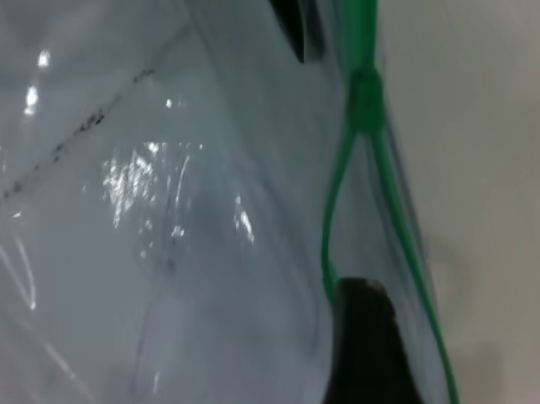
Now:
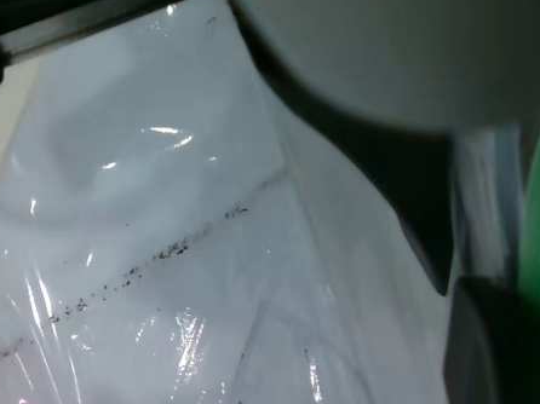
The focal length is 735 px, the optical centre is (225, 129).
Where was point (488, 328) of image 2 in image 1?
on the gripper
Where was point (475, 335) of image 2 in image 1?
on the gripper
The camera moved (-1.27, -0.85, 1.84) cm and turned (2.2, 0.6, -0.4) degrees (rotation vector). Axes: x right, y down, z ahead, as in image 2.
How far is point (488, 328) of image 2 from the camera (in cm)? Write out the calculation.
Same point in image 1: it moves with the camera, so can't triangulate
Depth ≈ 10.3 cm
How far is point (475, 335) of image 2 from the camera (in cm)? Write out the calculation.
Same point in image 1: it moves with the camera, so can't triangulate
Depth ≈ 10.3 cm
